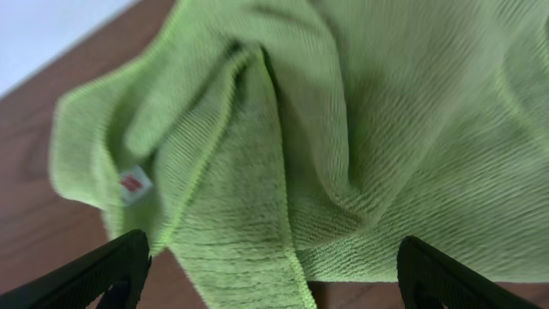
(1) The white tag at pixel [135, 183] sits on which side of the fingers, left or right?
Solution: Pretty sure it's left.
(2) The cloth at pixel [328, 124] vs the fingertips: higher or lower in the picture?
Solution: The cloth at pixel [328, 124] is higher in the picture.
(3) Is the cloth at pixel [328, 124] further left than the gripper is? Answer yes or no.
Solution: No.
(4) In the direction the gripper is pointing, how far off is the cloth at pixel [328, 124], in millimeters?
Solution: Around 50 mm to go.
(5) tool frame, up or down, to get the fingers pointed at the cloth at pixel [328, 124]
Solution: Shift up.
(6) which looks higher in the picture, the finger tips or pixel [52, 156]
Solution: In the picture, pixel [52, 156] appears higher than the finger tips.
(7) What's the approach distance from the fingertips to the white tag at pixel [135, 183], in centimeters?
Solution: 6.4 cm ahead.
